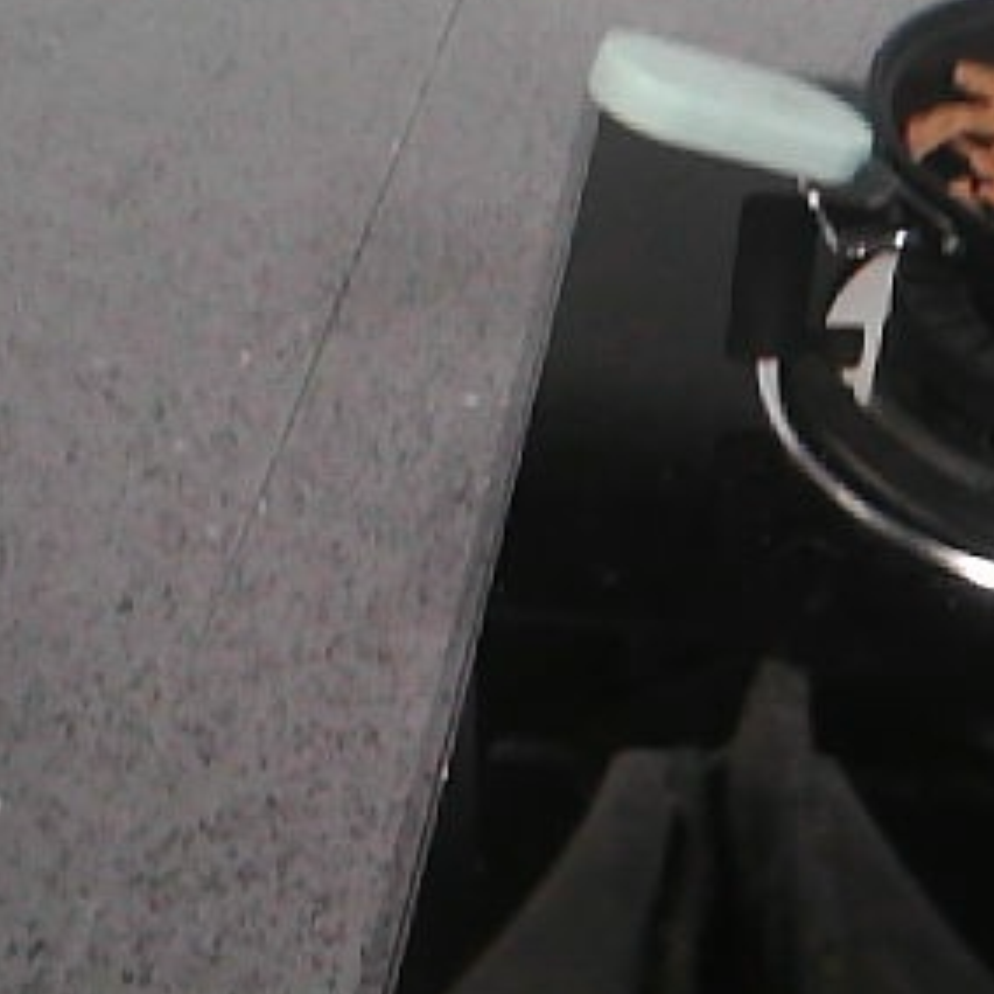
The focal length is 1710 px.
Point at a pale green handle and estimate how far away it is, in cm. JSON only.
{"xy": [726, 96], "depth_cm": 35.6}
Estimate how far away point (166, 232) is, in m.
0.507
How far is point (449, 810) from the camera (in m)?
0.354
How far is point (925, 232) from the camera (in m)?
0.402
